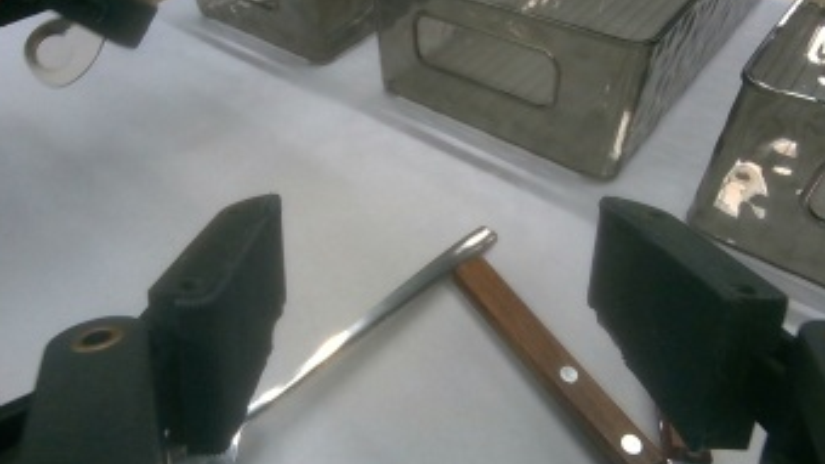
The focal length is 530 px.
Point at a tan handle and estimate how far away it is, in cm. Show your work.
Location: (578, 394)
Edge pixels: (542, 383), (571, 357)
Span in the image = √((571 - 542)² + (383 - 357)²) = 39 px
True span ≈ 1.4 cm
Distance = focal length × true span / span in the image = 530 × 1.4 / 39 = 19.0 cm
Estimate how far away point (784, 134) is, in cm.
18.2
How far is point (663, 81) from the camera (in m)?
0.247
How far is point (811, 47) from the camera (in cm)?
32.6
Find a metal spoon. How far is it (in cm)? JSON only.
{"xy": [64, 44], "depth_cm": 28.1}
